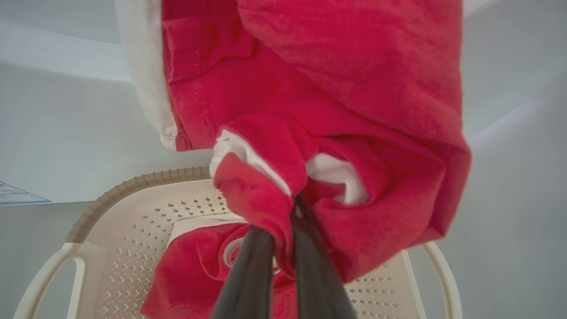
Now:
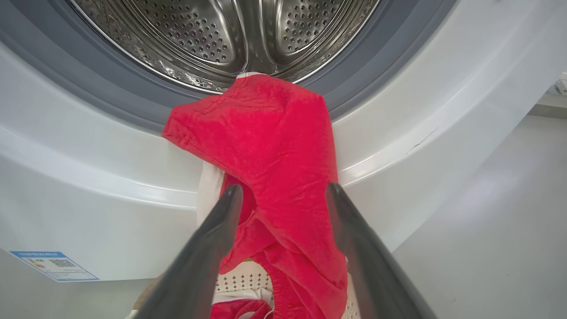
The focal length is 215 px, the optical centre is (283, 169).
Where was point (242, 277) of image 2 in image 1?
[214, 200]
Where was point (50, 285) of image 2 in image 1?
out of view
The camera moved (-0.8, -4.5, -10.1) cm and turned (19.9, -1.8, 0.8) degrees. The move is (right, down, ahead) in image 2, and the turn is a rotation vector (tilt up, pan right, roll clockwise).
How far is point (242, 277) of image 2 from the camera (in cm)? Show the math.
Same point in image 1: (214, 200)
Lens distortion: small
Without the rotation = (214, 200) rotated by (-19.9, 1.8, -0.8) degrees = (215, 284)
Shift in x = 215 - 242 = -27 px
Pixels from centre = 215 - 283 = -68 px
Depth = (focal length * move right - pixels from centre * move ahead) / shift = (215 * (-0.8) - (-68) * (-10.1)) / (-27) = (-172 - 686.8) / (-27) = -858.8 / (-27) = 31.8 cm
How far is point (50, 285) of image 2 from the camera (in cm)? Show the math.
Same point in image 1: out of view, so can't triangulate
Estimated depth ~ 34.2 cm
